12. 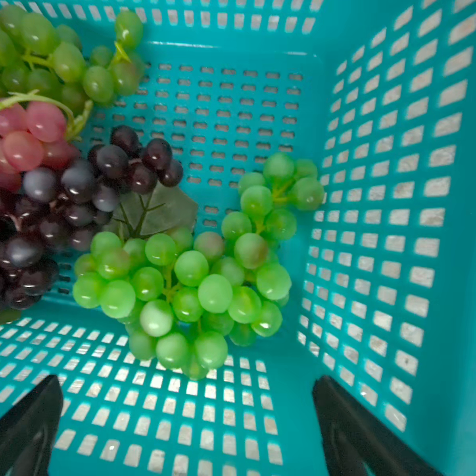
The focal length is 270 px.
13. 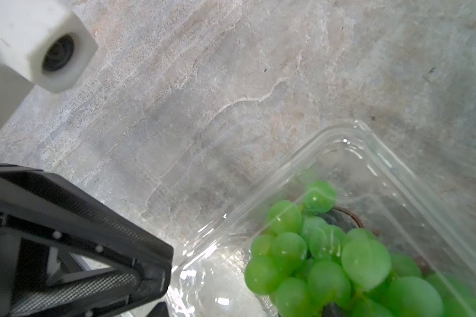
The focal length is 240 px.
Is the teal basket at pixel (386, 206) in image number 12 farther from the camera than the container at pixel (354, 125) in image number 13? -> No.
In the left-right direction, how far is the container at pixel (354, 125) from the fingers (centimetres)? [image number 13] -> 6.9 cm right.
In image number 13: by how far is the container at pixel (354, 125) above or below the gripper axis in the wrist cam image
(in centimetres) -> 4.6 cm up.
